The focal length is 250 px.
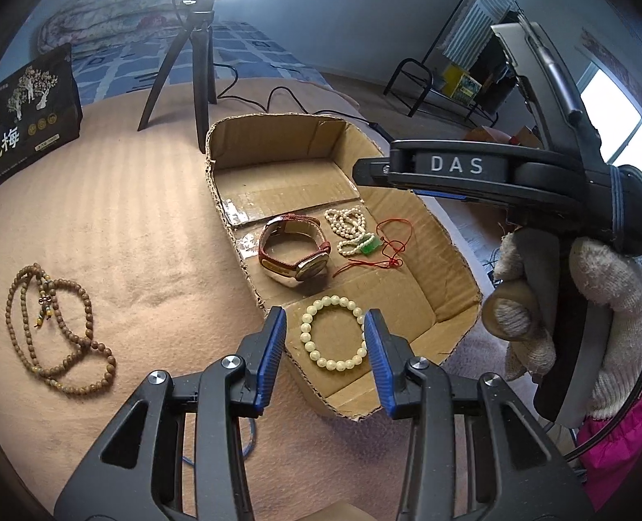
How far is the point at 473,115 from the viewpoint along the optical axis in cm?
221.4

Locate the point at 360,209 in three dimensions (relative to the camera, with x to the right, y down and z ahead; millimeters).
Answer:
(45, -57, 277)

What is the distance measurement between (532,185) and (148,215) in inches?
10.62

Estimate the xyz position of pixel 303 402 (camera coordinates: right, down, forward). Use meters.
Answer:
(-0.013, 0.105, 0.164)

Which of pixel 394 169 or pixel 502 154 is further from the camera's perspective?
pixel 394 169

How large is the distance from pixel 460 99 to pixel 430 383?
230.3cm

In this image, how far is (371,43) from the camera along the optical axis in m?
1.292

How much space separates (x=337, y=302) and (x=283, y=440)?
0.118m

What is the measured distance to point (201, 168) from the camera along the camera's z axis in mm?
242

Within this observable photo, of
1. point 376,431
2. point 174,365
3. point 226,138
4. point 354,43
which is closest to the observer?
point 174,365

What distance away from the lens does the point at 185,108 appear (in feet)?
0.942

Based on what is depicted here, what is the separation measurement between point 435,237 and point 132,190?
1.010ft

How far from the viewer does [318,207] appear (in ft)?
0.836

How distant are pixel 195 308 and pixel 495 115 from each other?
311.8cm

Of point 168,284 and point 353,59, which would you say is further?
point 353,59

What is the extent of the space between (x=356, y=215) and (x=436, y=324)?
14.2cm

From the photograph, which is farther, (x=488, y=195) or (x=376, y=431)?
(x=376, y=431)

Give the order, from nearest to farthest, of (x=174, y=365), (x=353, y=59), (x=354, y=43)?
1. (x=174, y=365)
2. (x=354, y=43)
3. (x=353, y=59)

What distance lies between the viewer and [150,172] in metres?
0.215

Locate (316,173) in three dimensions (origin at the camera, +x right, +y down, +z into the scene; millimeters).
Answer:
(-5, -101, 280)

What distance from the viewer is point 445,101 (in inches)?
75.59

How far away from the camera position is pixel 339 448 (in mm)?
152

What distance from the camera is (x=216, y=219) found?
0.215m
